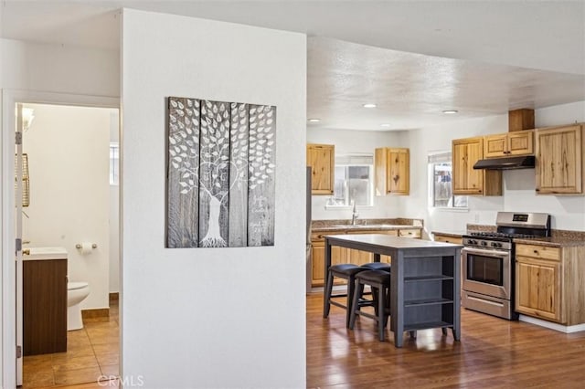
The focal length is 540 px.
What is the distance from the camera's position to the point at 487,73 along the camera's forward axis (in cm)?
444

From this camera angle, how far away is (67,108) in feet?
18.6

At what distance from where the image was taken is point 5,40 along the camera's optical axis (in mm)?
3576

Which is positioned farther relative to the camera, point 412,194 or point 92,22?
point 412,194

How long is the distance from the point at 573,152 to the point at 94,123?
5004 mm

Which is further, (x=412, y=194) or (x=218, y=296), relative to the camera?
(x=412, y=194)

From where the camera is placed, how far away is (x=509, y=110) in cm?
624

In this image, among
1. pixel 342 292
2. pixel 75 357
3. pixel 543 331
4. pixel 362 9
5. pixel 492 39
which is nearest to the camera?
pixel 362 9

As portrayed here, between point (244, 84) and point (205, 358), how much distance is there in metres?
1.64

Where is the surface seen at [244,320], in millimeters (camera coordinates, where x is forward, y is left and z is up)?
(3252, 288, -754)

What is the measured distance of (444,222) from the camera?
769 cm

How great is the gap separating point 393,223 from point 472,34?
5296 mm

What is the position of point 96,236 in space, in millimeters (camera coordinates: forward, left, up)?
(5848, 2116, -459)

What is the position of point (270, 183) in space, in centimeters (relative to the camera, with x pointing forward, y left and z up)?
(332, 14, 7)

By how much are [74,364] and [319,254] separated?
3773mm

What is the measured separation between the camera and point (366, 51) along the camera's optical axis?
3814mm

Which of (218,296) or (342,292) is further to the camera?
(342,292)

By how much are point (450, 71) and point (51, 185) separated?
13.4ft

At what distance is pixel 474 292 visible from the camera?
6242 millimetres

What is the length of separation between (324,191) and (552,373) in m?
4.21

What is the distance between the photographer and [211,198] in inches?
124

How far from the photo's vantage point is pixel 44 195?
18.5 ft

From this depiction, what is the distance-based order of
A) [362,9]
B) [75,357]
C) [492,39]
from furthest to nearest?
1. [75,357]
2. [492,39]
3. [362,9]
